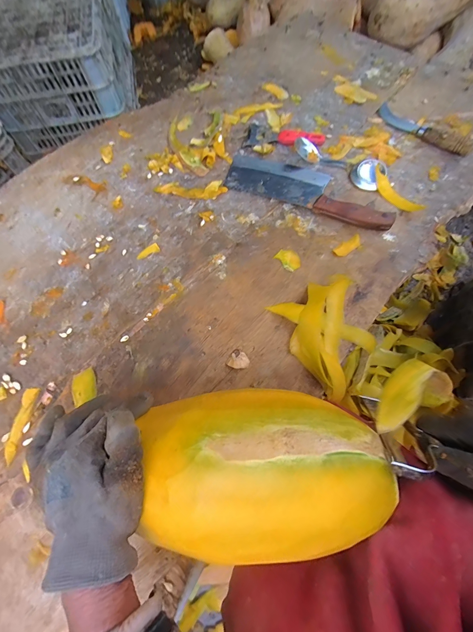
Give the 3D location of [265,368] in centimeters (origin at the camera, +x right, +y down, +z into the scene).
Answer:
(3.9, 7.1, 37.8)

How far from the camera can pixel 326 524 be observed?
0.200 meters

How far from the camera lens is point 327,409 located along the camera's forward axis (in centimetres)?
24.2

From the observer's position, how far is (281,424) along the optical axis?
22.2 centimetres

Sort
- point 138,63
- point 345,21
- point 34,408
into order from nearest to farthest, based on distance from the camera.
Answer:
point 34,408 → point 345,21 → point 138,63

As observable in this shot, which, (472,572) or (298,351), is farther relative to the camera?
(298,351)

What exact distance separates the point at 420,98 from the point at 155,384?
0.648 m

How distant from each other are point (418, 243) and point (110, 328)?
0.475m

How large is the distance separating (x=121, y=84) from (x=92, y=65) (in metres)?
0.132

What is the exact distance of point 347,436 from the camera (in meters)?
0.220

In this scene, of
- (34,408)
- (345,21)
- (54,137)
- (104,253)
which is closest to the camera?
(34,408)

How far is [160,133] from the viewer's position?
1.702 ft

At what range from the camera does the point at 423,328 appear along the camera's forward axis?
62.7cm

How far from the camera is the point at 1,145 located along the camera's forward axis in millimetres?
532

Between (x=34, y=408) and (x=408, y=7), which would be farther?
(x=408, y=7)

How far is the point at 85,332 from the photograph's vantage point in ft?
1.309

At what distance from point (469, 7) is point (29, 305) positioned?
3.411 feet

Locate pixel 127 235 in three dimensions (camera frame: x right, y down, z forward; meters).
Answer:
(-0.176, -0.131, 0.454)

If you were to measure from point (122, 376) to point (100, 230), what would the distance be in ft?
0.807

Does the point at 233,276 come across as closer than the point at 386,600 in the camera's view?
No

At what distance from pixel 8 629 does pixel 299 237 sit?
0.577 meters

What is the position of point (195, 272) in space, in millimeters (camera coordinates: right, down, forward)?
(-63, -67, 434)

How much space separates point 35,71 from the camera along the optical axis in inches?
23.75
